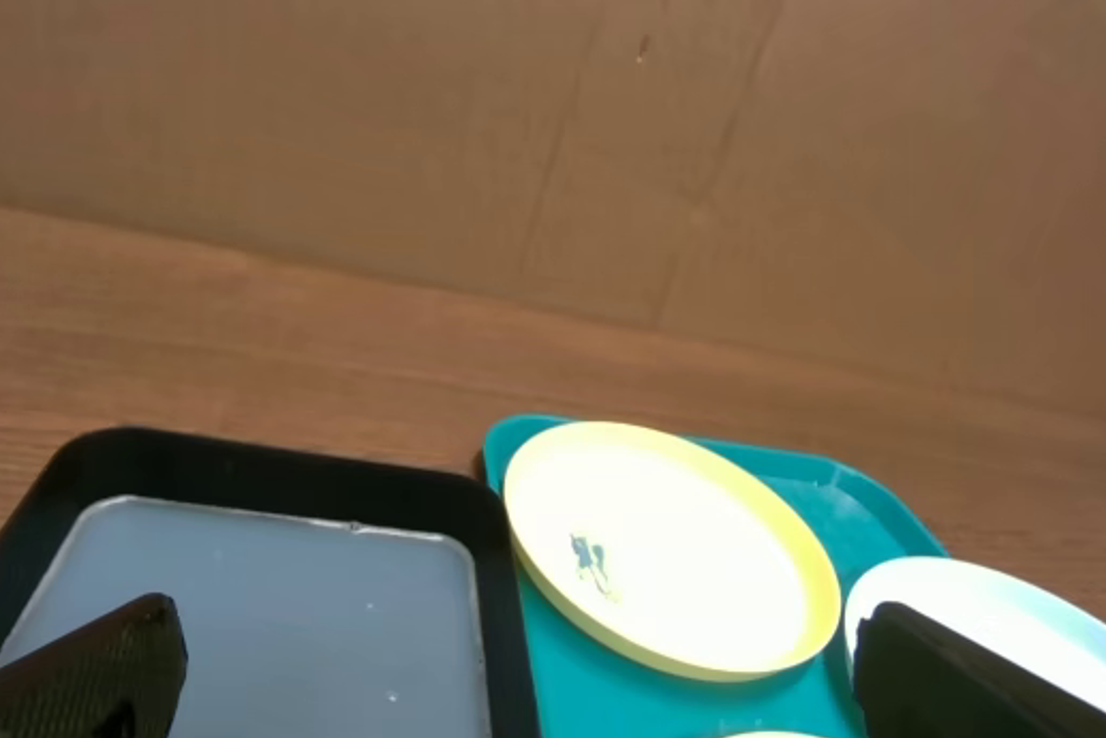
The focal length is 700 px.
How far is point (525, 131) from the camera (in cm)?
56.2
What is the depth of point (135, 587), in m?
0.267
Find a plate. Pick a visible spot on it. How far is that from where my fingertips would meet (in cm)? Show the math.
Where the fingertips would meet: at (516, 633), depth ≈ 9.5 cm
Plate: at (674, 557), depth ≈ 38.1 cm
Forward = object depth − fingertip depth = 38.1 − 9.5 = 28.6 cm
Right of the fingertips ≈ 8.4 cm
Down from the fingertips ≈ 5.9 cm
Total distance = √(forward² + right² + down²) = √(28.6² + 8.4² + 5.9²) = 30.4 cm
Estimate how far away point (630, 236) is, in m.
0.624
